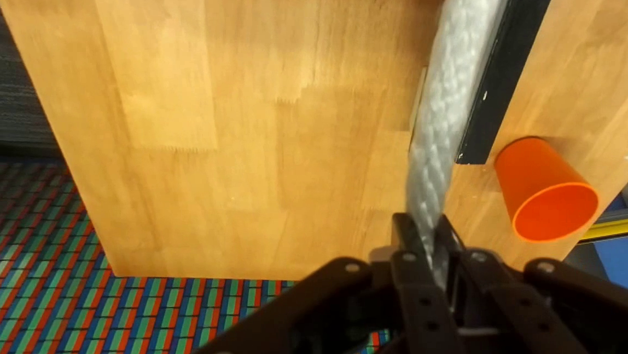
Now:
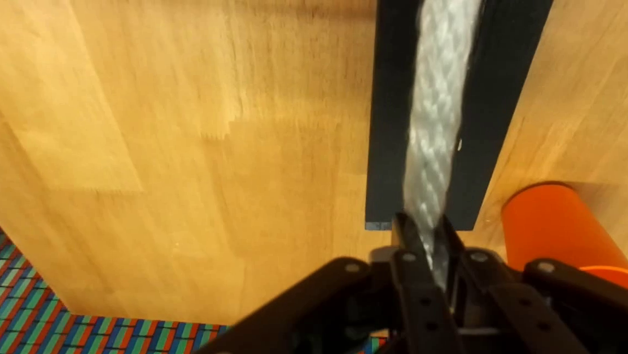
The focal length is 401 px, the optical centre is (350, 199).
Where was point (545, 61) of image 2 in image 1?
hidden
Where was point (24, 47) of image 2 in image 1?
[154, 25]
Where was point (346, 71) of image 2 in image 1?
[396, 49]
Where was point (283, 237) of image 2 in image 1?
[324, 189]
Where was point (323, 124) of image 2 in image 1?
[373, 90]
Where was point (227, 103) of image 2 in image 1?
[303, 73]
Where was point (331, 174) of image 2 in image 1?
[372, 132]
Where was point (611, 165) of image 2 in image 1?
[572, 123]
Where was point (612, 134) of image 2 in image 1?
[573, 99]
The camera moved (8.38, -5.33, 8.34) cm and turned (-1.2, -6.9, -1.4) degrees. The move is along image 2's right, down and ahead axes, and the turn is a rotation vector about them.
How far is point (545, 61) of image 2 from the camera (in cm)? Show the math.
Match in image 1: hidden, so can't triangulate
Depth by eye ≈ 23.1 cm
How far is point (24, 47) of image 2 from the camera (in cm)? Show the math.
Match in image 1: (154, 25)
Lens distortion: small
Corrected for the turn = (154, 25) rotated by (1.2, 6.9, 1.4) degrees = (213, 20)
Parallax in x = 213 - 24 = 189 px
Pixels from centre = 213 - 350 = -137 px
Depth = (focal length × move right - pixels from centre × move ahead) / parallax = (401 × 8.38 - (-137) × 8.34) / 189 = (3360.38 - (-1142.58)) / 189 = 4502.96 / 189 = 23.8 cm
